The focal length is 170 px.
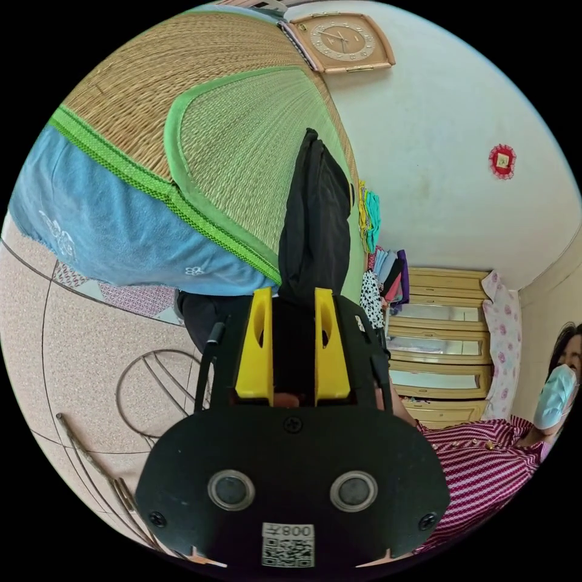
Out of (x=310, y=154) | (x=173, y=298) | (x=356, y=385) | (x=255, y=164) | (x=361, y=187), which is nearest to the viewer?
(x=356, y=385)

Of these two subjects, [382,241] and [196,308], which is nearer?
[196,308]

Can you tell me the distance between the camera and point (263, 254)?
181mm

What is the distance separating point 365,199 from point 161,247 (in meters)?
1.07

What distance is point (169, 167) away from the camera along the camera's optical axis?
8.0 cm

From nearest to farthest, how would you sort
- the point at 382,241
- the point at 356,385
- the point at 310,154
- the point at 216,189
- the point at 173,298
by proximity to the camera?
1. the point at 356,385
2. the point at 216,189
3. the point at 310,154
4. the point at 173,298
5. the point at 382,241

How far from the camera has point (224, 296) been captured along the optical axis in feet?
0.94

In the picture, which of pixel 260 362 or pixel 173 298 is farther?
pixel 173 298

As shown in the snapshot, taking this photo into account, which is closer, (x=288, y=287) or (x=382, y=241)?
(x=288, y=287)

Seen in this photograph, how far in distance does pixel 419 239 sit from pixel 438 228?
0.711ft

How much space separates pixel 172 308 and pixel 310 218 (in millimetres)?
607

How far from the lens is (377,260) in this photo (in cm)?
130.7

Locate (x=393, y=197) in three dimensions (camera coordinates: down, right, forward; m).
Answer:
(-0.685, 0.695, 0.941)

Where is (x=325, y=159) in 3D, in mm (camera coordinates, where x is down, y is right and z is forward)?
(-311, 72, 309)

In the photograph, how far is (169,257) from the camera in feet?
0.44

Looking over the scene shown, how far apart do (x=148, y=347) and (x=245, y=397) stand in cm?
68.3

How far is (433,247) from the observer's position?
4.111 feet

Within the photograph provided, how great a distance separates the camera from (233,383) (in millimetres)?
64

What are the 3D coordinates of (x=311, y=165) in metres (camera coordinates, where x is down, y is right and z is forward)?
(-0.255, 0.035, 0.271)

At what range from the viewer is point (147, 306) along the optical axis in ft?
1.56

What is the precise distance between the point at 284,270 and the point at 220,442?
18.8cm

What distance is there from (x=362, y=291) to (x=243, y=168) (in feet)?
3.53

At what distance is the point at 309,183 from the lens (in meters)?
0.27
